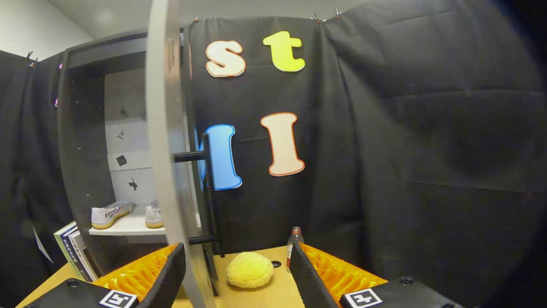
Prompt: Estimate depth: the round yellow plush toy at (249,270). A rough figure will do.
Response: Along the camera's viewing axis, the round yellow plush toy at (249,270) is 598 millimeters out.

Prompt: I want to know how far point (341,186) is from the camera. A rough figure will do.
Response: From the look of it, point (341,186) is 934 millimeters from the camera.

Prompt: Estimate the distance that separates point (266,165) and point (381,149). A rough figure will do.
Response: The 3D distance between point (266,165) and point (381,149) comes to 496 millimeters.

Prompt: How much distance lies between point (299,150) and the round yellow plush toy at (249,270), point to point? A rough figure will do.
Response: The distance from point (299,150) to the round yellow plush toy at (249,270) is 572 millimeters.

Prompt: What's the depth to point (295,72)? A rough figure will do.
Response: In camera coordinates, point (295,72) has a depth of 892 millimeters.

